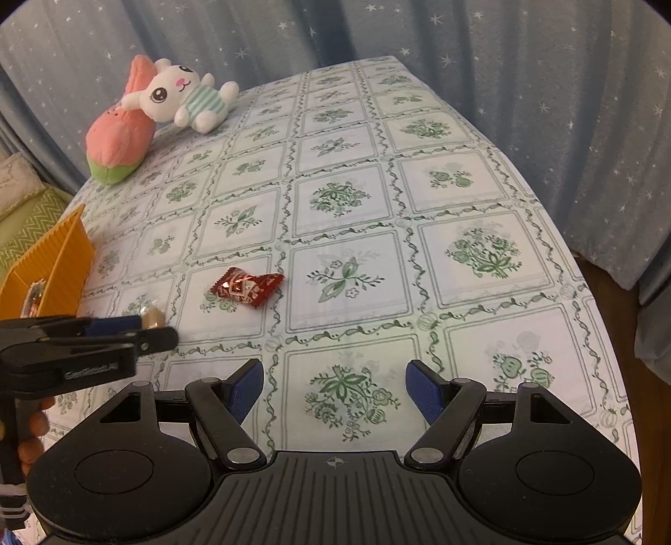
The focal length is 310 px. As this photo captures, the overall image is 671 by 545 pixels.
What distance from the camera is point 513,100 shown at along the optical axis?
21.08 inches

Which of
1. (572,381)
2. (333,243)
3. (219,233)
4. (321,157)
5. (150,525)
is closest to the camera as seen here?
(150,525)

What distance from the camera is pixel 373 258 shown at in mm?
224

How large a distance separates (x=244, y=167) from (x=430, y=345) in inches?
11.54

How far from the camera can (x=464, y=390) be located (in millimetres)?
86

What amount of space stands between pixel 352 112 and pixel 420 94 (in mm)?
98

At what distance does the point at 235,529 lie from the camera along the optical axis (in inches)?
1.46

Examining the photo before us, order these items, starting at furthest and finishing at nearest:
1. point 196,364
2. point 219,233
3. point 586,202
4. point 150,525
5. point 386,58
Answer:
point 586,202 → point 386,58 → point 219,233 → point 196,364 → point 150,525

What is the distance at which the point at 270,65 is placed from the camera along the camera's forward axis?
0.55 m

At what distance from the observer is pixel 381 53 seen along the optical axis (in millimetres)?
536

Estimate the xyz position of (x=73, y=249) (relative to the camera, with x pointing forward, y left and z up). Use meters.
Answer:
(0.296, 0.335, 0.052)

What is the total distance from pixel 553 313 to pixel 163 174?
0.51m

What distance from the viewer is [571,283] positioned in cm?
16.9

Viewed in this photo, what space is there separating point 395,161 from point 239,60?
1.991 ft

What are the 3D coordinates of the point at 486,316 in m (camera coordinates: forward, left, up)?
(0.177, -0.093, -0.016)

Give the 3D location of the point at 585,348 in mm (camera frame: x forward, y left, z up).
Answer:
(144, -153, -35)

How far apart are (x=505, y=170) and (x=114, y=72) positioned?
1.03 m

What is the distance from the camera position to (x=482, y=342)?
169 mm

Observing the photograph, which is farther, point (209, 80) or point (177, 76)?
point (209, 80)

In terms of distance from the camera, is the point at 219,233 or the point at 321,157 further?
the point at 321,157

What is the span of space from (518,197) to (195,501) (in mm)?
277

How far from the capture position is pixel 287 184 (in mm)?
301

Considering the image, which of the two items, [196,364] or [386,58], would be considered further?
[386,58]
